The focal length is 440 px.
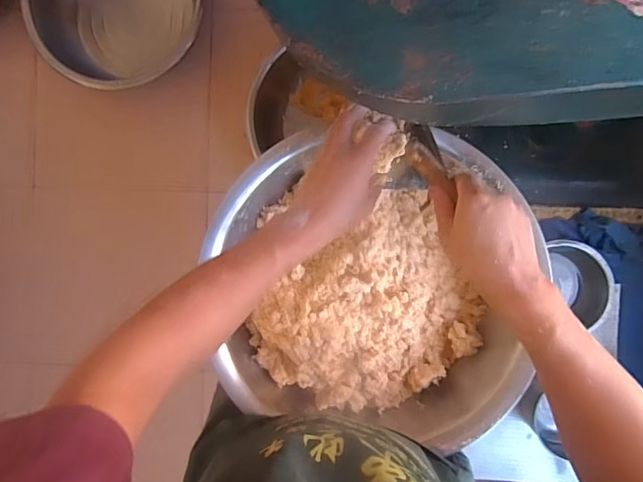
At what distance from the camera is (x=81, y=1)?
4.510 feet

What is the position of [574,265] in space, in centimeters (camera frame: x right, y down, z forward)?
(49.8, 4.8, 87.0)

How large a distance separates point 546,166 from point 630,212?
18.6 centimetres

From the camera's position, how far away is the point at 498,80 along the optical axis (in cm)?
27.9

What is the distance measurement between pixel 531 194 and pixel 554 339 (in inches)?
22.47

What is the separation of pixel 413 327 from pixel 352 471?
0.930ft

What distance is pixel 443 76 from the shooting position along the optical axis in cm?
28.3

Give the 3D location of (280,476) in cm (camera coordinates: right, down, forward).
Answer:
(-3.2, 18.3, 34.4)

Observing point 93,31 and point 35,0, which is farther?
point 93,31

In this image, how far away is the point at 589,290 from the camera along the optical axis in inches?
33.59

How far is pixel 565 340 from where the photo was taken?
35.8 cm

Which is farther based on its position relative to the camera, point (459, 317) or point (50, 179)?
point (50, 179)

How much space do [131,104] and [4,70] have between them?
59.8 centimetres

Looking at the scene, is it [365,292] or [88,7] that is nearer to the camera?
[365,292]

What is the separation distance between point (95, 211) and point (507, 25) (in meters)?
1.640

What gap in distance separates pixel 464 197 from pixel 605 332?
670mm

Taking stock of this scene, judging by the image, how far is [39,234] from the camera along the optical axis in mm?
1601

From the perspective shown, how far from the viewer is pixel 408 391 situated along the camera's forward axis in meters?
0.670

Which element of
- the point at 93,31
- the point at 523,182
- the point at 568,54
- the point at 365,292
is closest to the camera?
the point at 568,54

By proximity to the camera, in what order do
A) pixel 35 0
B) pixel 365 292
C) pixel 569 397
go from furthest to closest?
pixel 35 0 → pixel 365 292 → pixel 569 397

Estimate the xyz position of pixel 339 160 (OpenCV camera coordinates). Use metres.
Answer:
(0.019, -0.081, 0.448)

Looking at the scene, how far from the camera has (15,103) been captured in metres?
1.653

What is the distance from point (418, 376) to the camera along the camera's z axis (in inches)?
25.63
